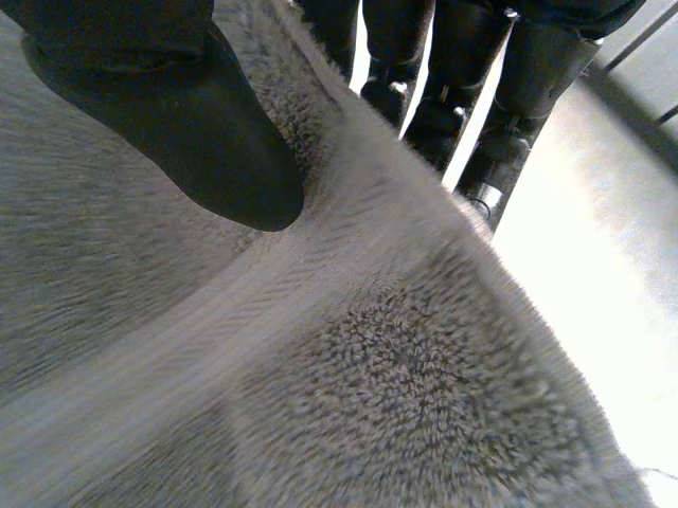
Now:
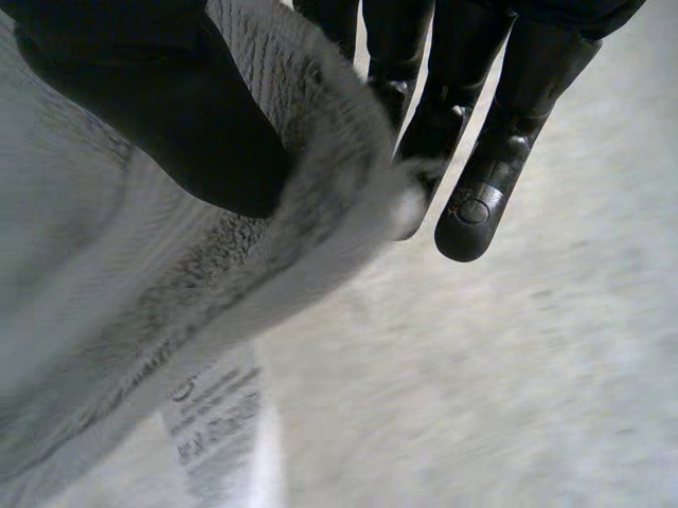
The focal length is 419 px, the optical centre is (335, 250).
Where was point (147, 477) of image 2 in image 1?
out of view
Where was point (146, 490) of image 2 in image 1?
out of view
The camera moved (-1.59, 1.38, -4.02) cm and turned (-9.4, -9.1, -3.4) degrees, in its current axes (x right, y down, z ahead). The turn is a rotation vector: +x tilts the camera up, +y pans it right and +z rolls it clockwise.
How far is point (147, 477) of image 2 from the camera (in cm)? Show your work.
Match in image 1: out of view, so can't triangulate
Depth ≈ 51.0 cm
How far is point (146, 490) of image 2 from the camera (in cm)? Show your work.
Match in image 1: out of view, so can't triangulate
Depth ≈ 50.7 cm
